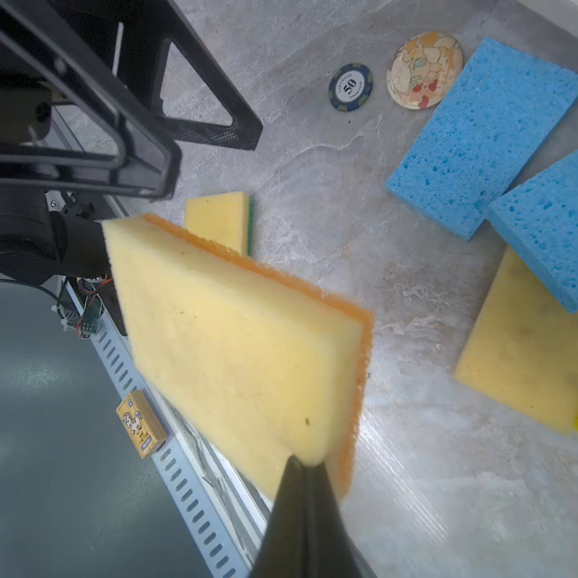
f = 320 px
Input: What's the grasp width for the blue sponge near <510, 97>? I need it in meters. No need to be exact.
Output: The width of the blue sponge near <510, 97> is 0.07m.
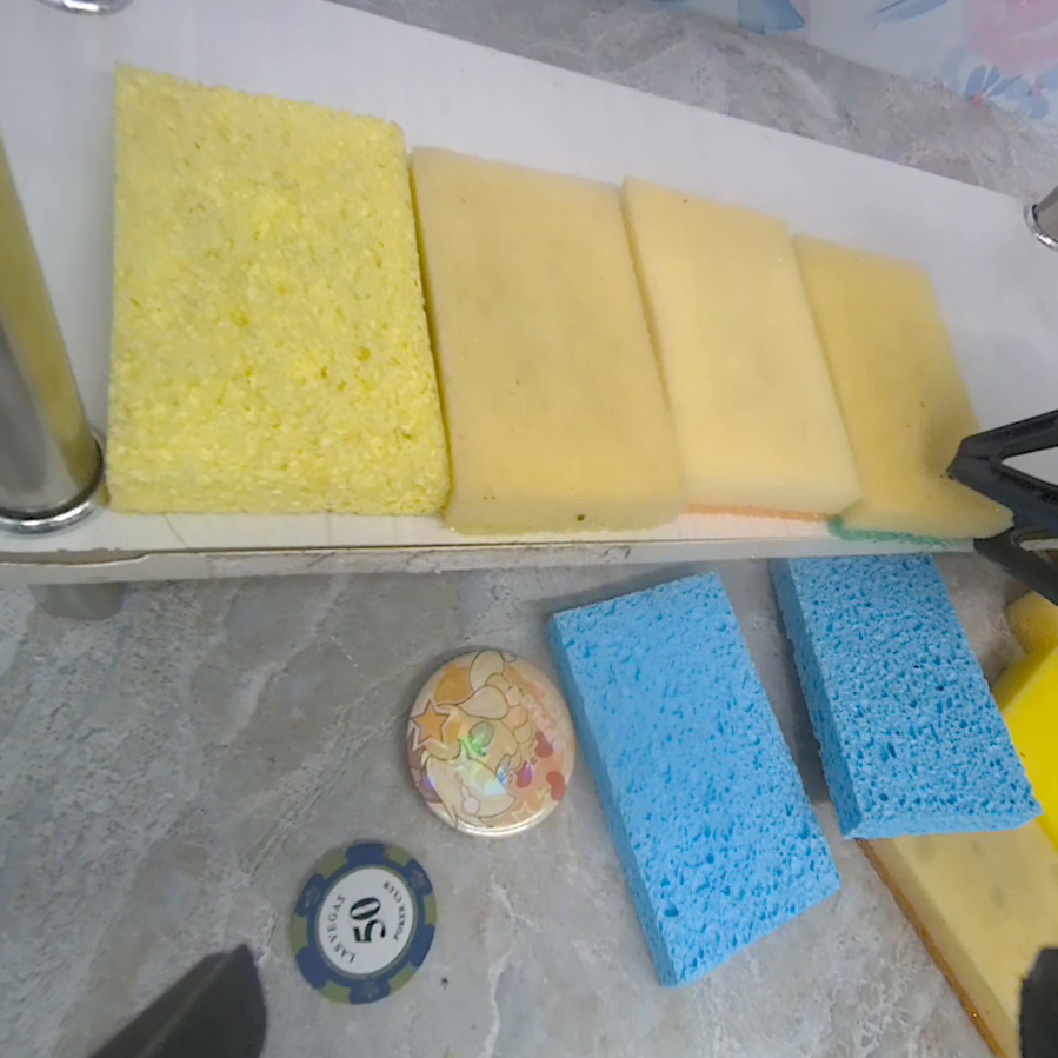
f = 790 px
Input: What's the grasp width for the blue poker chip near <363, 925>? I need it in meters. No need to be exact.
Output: The width of the blue poker chip near <363, 925> is 0.04m.
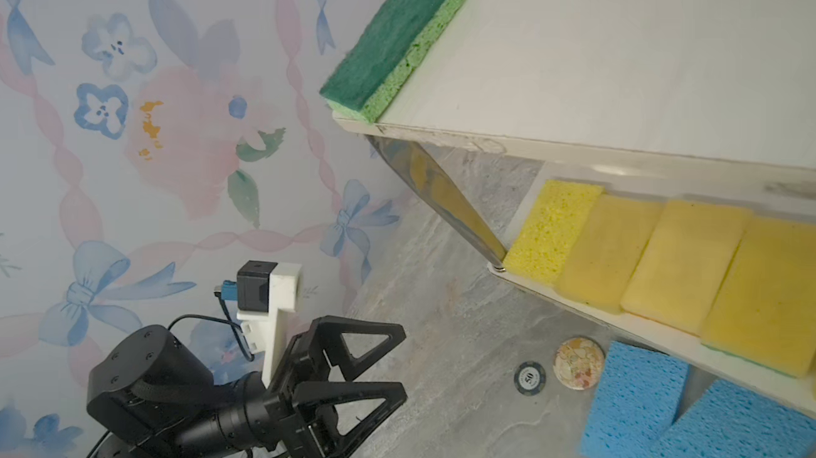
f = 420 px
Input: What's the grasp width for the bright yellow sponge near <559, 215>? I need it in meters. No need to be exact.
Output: The width of the bright yellow sponge near <559, 215> is 0.07m.
